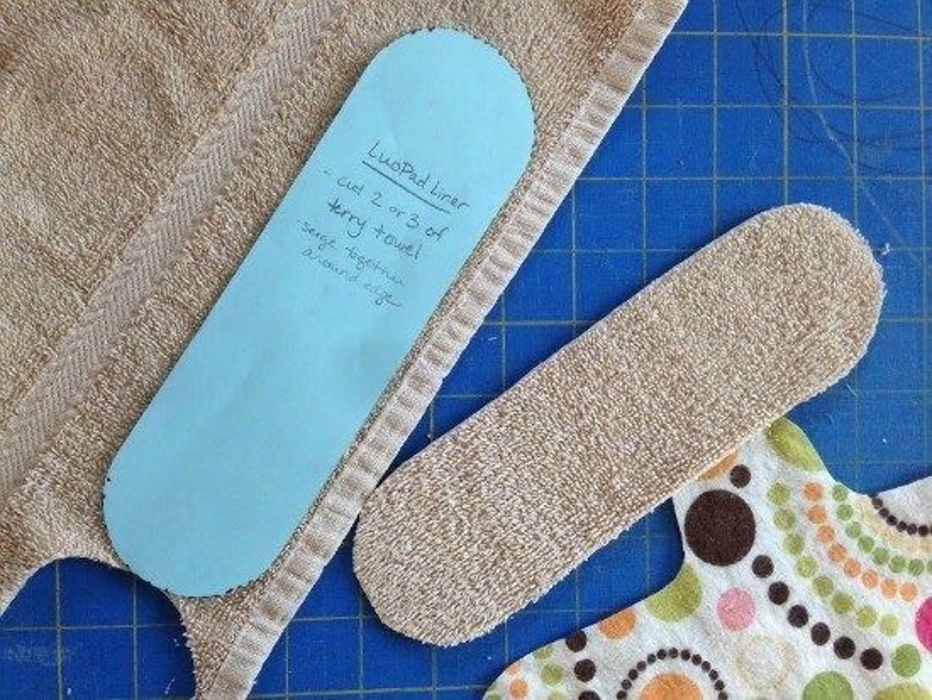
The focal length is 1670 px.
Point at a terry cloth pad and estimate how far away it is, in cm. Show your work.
Pixel: (619, 424)
Edge pixels: (375, 602), (863, 241)
Size in the image = √((863 − 375)² + (602 − 241)²) = 607 px
Physical size ≈ 21.7 cm
Distance = focal length × physical size ÷ size in the image = 1670 × 21.7 ÷ 607 = 59.7 cm
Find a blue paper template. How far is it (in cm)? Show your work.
Pixel: (317, 314)
Edge pixels: (149, 578), (490, 50)
Size in the image = √((490 − 149)² + (578 − 50)²) = 629 px
Physical size ≈ 22.0 cm
Distance = focal length × physical size ÷ size in the image = 1670 × 22.0 ÷ 629 = 58.4 cm
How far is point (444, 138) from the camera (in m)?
0.59
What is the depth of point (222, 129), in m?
0.59
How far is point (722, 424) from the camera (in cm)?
59.8
